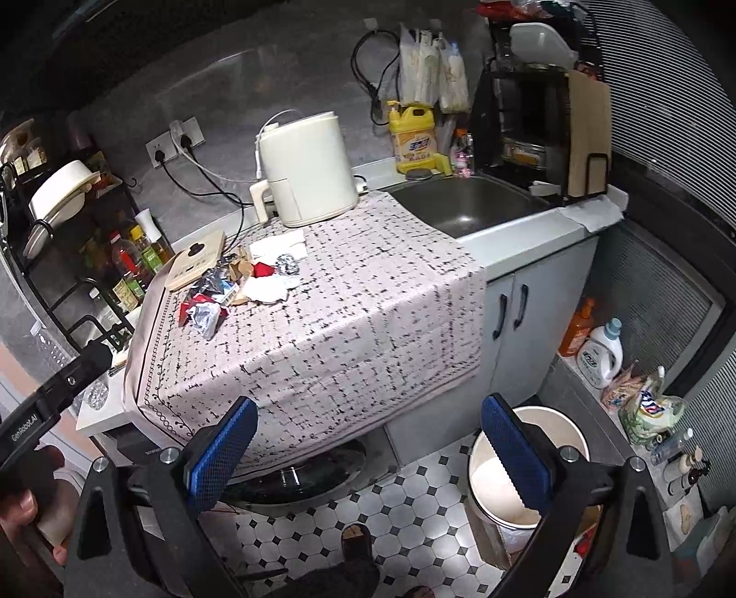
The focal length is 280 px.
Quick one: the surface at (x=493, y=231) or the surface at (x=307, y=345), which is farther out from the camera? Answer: surface at (x=493, y=231)
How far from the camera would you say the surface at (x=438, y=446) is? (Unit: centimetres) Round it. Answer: 100
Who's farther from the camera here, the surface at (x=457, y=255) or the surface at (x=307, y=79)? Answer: surface at (x=307, y=79)
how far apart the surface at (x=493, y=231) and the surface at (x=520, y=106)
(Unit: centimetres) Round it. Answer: 58
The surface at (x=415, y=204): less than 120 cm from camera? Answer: yes
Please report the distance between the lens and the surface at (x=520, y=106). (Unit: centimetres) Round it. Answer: 62
